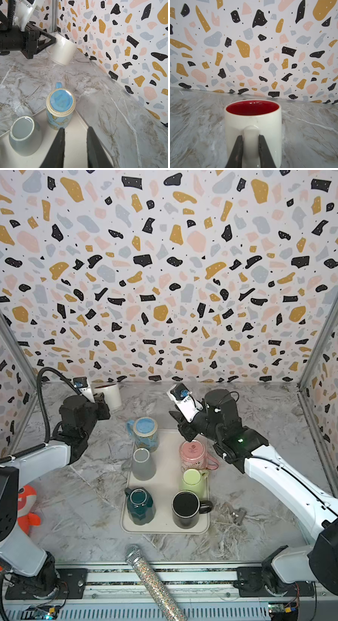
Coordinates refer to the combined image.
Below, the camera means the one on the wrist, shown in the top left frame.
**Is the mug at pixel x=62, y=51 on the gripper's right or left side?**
Left.

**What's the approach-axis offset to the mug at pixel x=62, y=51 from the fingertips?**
0.270 metres.

